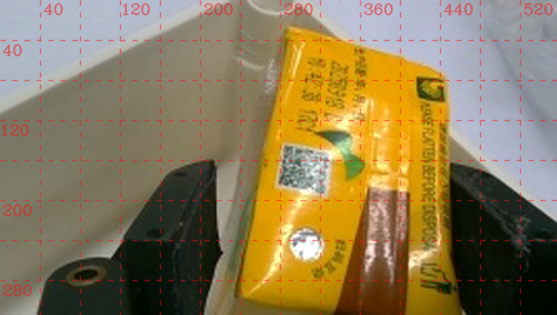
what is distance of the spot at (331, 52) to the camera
The depth is 3.7 inches.
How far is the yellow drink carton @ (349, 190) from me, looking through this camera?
Approximately 3.2 inches.
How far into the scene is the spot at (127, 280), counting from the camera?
Close to 2.7 inches.
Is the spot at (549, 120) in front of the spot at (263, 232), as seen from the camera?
No
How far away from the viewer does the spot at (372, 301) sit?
It's 2.9 inches away.
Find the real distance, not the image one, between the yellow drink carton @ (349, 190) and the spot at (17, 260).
5.0 inches or so.
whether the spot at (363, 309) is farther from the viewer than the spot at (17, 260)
No
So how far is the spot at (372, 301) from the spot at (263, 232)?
Somewhere around 0.9 inches.
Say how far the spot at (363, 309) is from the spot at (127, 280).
Around 1.5 inches, point to point.
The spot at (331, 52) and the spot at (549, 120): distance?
About 8.7 inches.
